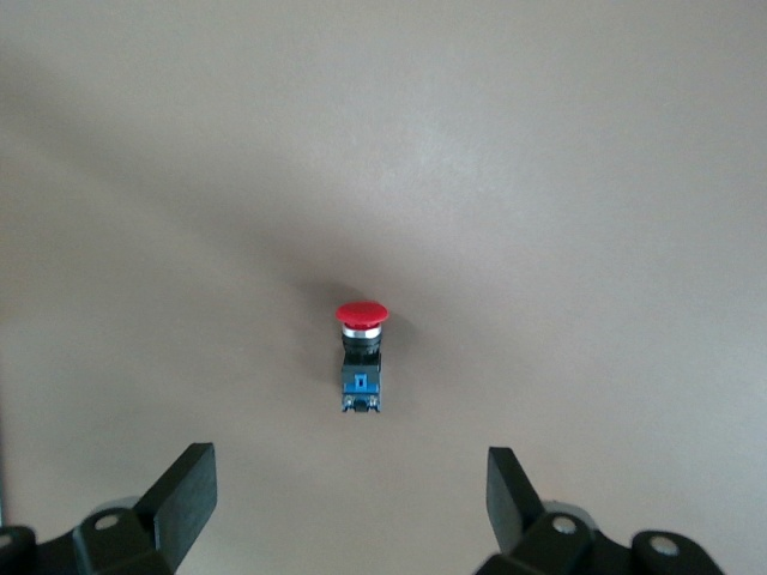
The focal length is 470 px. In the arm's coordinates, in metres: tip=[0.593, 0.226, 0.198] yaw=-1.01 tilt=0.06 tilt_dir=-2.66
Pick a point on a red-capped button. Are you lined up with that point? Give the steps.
Red-capped button: pixel (357, 314)
Spot straight below the gripper: (369, 332)
Error right in the image: about -0.009 m
Error up in the image: about 0.012 m
Image right, in the arm's axes = (cos(yaw), sin(yaw)) = (cos(-1.01), sin(-1.01)) = (0.532, -0.847)
Image up, in the arm's axes = (-sin(yaw), cos(yaw)) = (0.847, 0.532)
Move = error right * image right + error up * image up = -0.009 * (0.532, -0.847) + 0.012 * (0.847, 0.532) = (0.005, 0.014) m
Target = tip + move = (0.593, 0.226) + (0.005, 0.014) = (0.598, 0.240) m
Length of the move = sqrt(0.005^2 + 0.014^2) = 0.015 m
Lined up (within 0.02 m)? 0.015 < 0.02, so yes
